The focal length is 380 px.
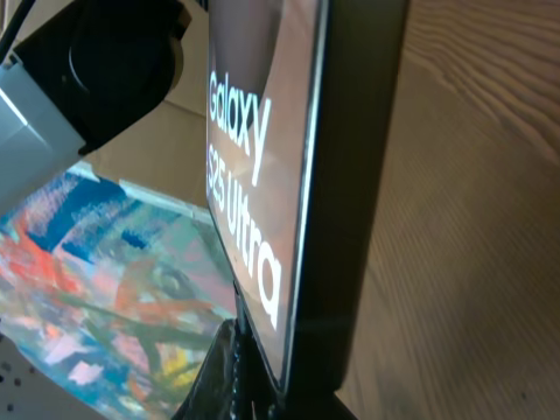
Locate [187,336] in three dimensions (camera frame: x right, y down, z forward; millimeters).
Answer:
(-276, 375, 1103)

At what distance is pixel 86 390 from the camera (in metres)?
1.260

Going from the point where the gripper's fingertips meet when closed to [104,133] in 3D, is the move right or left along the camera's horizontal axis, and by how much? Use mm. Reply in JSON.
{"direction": "left", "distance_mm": 75}

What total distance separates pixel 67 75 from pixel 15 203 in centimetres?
7.3

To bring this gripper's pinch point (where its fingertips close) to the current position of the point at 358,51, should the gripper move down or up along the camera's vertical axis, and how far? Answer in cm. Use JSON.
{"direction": "up", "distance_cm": 4.9}

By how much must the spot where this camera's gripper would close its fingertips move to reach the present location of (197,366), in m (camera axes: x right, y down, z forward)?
(-0.255, 0.468, 1.097)

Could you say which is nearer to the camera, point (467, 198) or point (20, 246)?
point (467, 198)

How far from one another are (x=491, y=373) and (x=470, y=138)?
201 mm

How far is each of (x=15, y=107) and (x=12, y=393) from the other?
24.7 cm

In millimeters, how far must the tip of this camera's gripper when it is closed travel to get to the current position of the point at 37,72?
151

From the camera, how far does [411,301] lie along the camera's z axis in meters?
0.351

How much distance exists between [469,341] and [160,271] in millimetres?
806

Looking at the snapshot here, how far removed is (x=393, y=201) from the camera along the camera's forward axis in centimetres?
43.5

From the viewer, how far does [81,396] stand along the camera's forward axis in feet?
4.193

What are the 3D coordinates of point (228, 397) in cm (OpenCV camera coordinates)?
(-0.9, 3.3, 6.5)

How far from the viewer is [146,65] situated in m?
0.158

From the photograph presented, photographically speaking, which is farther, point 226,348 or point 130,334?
point 130,334

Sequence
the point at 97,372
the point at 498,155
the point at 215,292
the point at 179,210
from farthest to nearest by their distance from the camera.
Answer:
the point at 97,372 → the point at 215,292 → the point at 179,210 → the point at 498,155

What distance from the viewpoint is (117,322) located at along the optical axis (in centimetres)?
106.2

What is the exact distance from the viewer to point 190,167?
779 mm

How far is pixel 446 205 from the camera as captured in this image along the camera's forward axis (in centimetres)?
35.4

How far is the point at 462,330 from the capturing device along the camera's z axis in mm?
291

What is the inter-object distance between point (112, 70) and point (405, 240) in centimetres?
31.8

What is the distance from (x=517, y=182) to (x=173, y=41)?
0.264 meters

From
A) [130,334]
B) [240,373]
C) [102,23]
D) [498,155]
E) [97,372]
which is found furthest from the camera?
[97,372]

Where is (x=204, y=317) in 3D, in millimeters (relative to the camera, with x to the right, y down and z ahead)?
(-214, 306, 1060)
